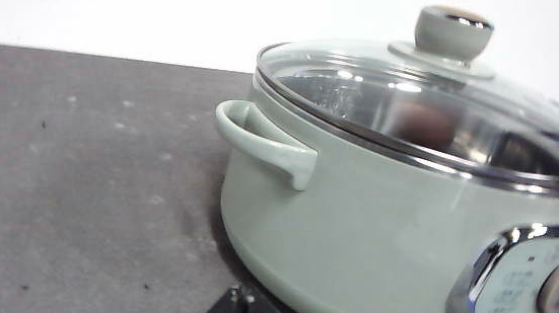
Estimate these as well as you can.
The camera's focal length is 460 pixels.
how far do the fingers have to go forward to get to the pot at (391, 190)
Tell me briefly.
Answer:
Estimated 10.1 cm.
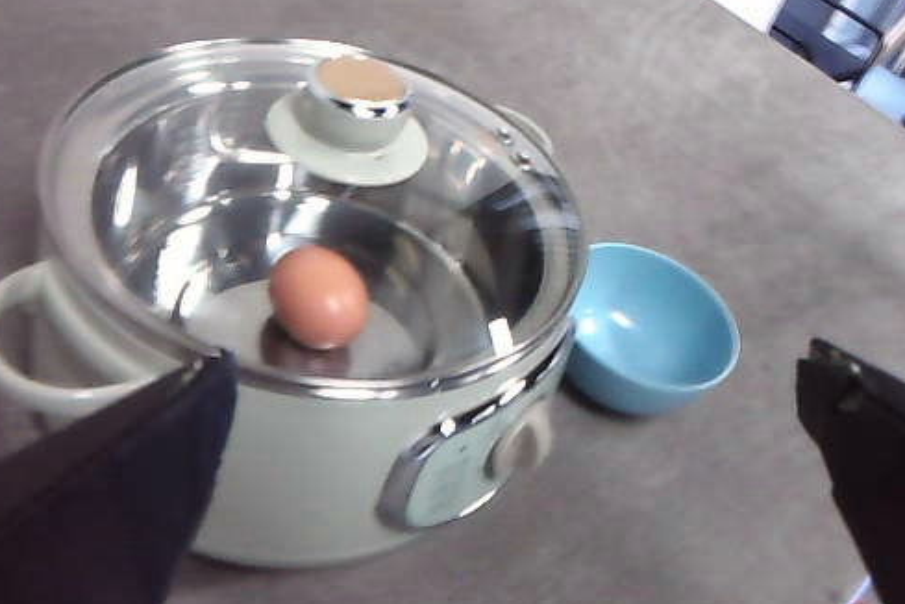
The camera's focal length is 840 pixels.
how far do the fingers have to go forward to get to the lid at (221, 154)
Tell me briefly.
Answer:
Estimated 29.4 cm.
